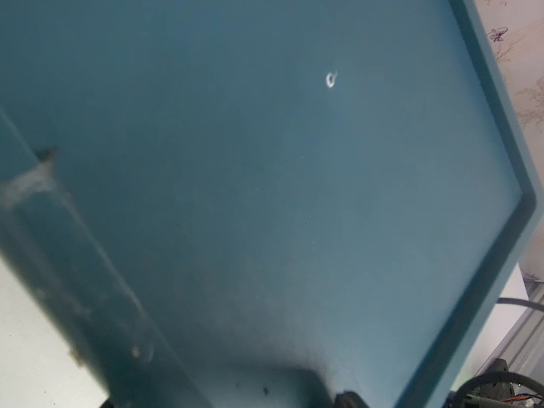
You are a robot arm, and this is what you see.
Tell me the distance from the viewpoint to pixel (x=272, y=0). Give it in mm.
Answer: roughly 111 mm
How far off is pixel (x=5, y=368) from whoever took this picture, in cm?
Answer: roughly 20.9 cm
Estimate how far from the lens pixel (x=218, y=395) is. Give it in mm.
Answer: roughly 84 mm
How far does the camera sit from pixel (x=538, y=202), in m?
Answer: roughly 0.189 m
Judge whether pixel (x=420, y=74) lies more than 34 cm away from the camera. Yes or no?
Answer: no
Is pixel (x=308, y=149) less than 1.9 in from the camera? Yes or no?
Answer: no
